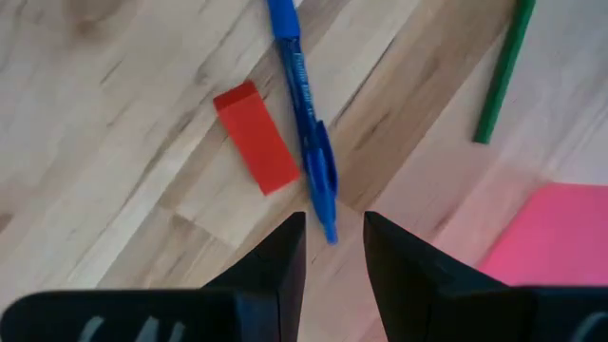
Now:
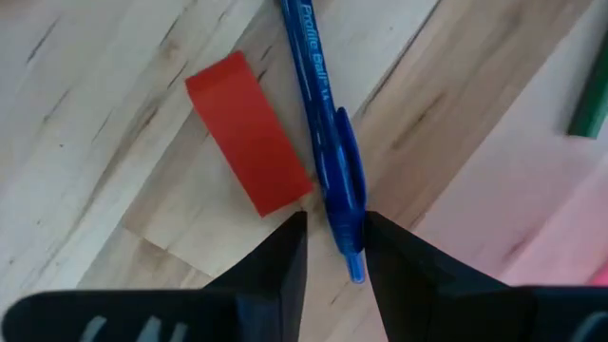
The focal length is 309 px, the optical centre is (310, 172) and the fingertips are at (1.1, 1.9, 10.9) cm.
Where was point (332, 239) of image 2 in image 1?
[314, 213]
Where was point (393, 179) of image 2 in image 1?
[356, 170]
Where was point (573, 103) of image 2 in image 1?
[475, 121]
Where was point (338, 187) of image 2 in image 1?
[319, 177]
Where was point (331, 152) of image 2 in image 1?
[314, 152]
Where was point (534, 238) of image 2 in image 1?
[455, 214]
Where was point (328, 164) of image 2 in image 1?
[312, 161]
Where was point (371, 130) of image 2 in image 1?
[341, 136]
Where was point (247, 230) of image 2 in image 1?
[254, 204]
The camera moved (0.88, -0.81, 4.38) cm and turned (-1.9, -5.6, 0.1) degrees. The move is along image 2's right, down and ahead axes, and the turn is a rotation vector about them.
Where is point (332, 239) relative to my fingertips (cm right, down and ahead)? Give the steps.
Same point in image 1: (314, 213)
Lens distortion: small
Without the rotation = (314, 213) rotated by (1.9, 5.6, -0.1) degrees = (344, 203)
Shift in y = 203 - 239 = -36 px
Pixels from centre = 203 - 172 = 31 px
Depth = (focal length * move down - pixels from centre * move ahead) / shift = (309 * (-0.81) - 31 * 4.38) / (-36) = (-250.29 - 135.78) / (-36) = -386.07 / (-36) = 10.7 cm
Right of the camera = (x - centre x) * depth / focal length = (332 - 310) * 10.7 / 309 = 0.8 cm
Down from the camera = (y - centre y) * depth / focal length = (239 - 172) * 10.7 / 309 = 2.3 cm
Offset = (right, down, depth) - fingertips = (0.8, 2.3, 10.7) - (1.1, 1.9, 10.9) = (-0.3, 0.4, -0.2) cm
Between the fingers? yes
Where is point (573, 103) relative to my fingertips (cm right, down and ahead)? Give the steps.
Same point in image 1: (475, 121)
Lens distortion: small
Without the rotation = (475, 121) rotated by (1.9, 5.6, -0.1) degrees = (517, 107)
Shift in x = 517 - 573 = -56 px
Pixels from centre = 517 - 310 = 207 px
Depth = (focal length * move right - pixels from centre * move ahead) / shift = (309 * 0.88 - 207 * 4.38) / (-56) = (271.92 - 906.66) / (-56) = -634.74 / (-56) = 11.3 cm
Right of the camera = (x - centre x) * depth / focal length = (573 - 310) * 11.3 / 309 = 9.6 cm
Down from the camera = (y - centre y) * depth / focal length = (103 - 172) * 11.3 / 309 = -2.5 cm
Offset = (right, down, depth) - fingertips = (9.6, -2.5, 11.3) - (1.1, 1.9, 10.9) = (8.5, -4.4, 0.4) cm
Between the fingers? no
